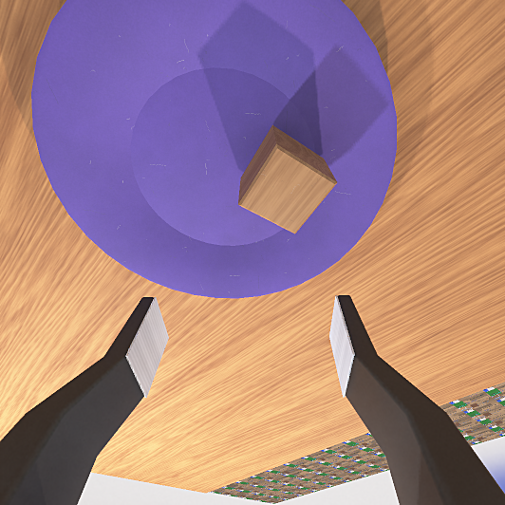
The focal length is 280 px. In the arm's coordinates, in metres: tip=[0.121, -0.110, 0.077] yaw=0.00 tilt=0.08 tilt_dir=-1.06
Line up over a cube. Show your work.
Cube: at (285, 181)
Going straight down, the gripper lands at: (250, 192)
Offset right in the picture ≈ 0.020 m
Offset up in the picture ≈ 0.026 m
Picture right, in the arm's axes = (cos(yaw), sin(yaw)) = (cos(0.00), sin(0.00)) = (1.000, 0.000)
Picture up, in the arm's axes = (-sin(yaw), cos(yaw)) = (0.000, 1.000)
Move = offset right × picture right + offset up × picture up = 0.020 × (1.000, 0.000) + 0.026 × (0.000, 1.000) = (0.020, 0.026) m
Goal = tip + move = (0.121, -0.110) + (0.020, 0.026) = (0.141, -0.084) m
Distance to move = √(0.020² + 0.026²) = 0.033 m
Lined up before the move (within 0.02 m)? 0.033 ≥ 0.02, so no
